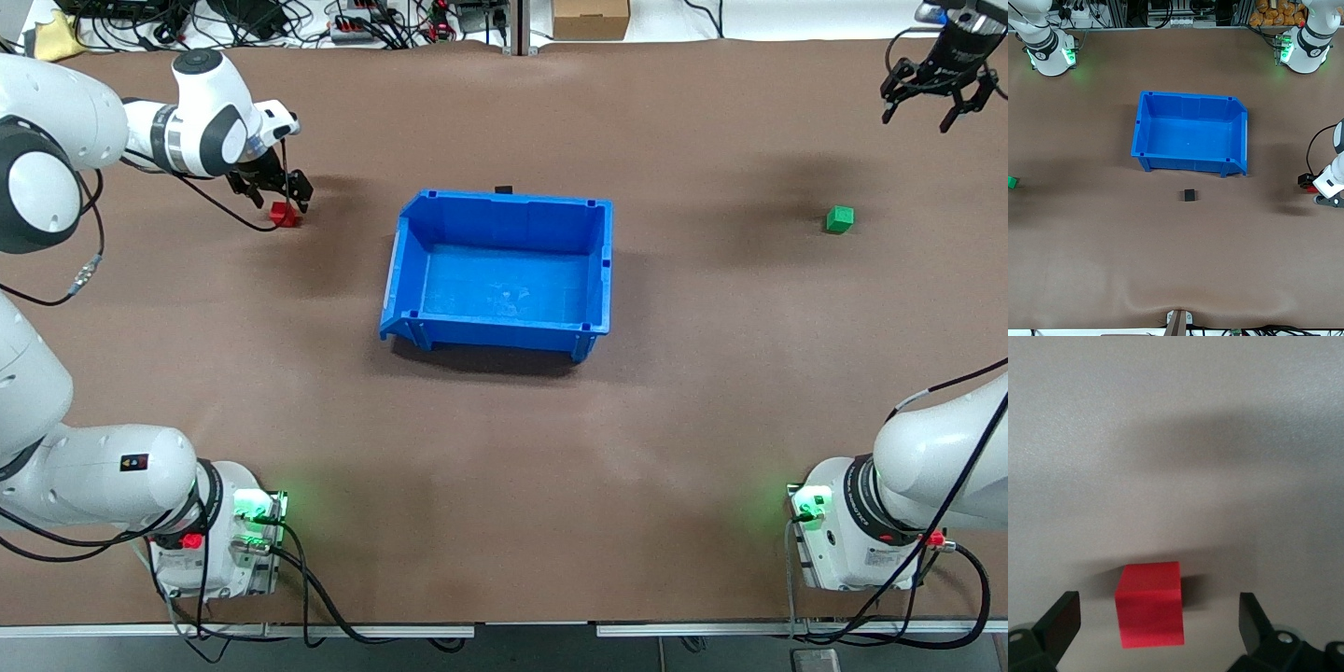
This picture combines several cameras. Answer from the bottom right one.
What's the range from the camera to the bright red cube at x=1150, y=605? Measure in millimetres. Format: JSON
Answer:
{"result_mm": 135}
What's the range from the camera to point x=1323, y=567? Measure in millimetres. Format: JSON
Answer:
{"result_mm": 166}
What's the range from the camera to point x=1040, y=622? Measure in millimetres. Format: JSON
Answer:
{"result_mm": 117}
